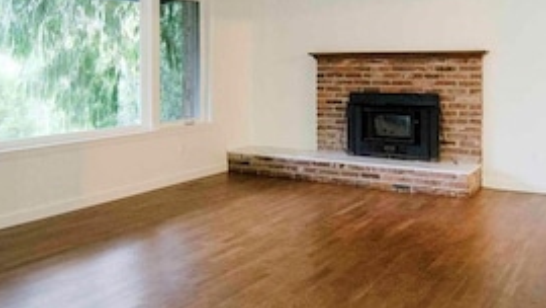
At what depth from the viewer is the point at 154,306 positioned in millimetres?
3365

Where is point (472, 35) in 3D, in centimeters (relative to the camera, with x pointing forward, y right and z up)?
(660, 216, 129)

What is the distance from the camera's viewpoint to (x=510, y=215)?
5.38 meters

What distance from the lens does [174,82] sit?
22.9 ft

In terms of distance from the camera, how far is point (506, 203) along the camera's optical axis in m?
5.86

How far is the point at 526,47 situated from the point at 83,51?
4.48 metres

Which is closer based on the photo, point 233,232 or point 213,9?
point 233,232

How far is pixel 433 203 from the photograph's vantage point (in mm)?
5853

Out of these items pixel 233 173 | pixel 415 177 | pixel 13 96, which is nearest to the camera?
pixel 13 96

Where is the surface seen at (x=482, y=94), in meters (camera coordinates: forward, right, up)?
(6.60, 2.26, 0.65)

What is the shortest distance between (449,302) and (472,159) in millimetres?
3570

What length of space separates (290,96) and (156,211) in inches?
115

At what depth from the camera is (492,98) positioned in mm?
6569

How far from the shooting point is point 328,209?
563cm

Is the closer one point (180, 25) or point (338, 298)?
point (338, 298)

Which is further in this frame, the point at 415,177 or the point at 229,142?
the point at 229,142

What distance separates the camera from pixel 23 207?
5.27m

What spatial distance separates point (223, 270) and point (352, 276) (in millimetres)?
823

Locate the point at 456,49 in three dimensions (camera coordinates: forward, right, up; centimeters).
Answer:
(669, 201, 115)

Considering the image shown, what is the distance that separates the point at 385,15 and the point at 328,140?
5.45ft

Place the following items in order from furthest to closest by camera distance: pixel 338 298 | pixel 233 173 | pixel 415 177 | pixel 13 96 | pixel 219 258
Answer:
pixel 233 173 → pixel 415 177 → pixel 13 96 → pixel 219 258 → pixel 338 298

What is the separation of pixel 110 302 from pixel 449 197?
149 inches

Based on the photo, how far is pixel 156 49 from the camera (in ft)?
21.3
